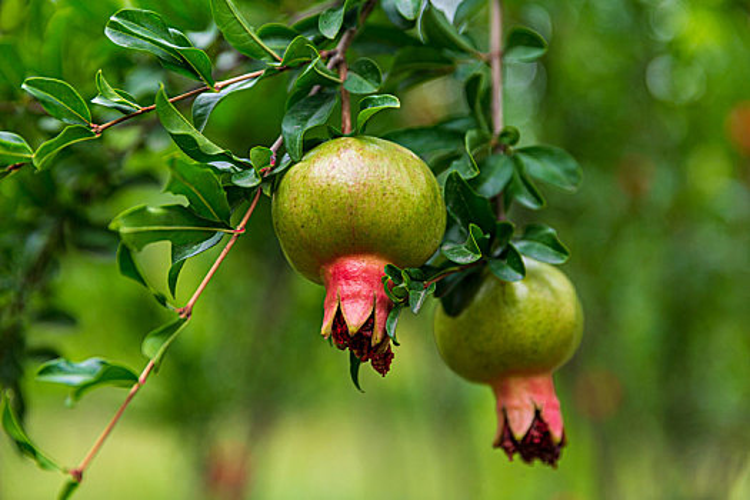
From the image, the width of the pomegranate fruit near (359,233) is estimated at 6.3 centimetres.
Between the green leaf near (165,226) and the thin twig near (179,97), the distance is 6.1 centimetres.
Along its longest axis, the green leaf near (165,226) measures 4.4 centimetres.
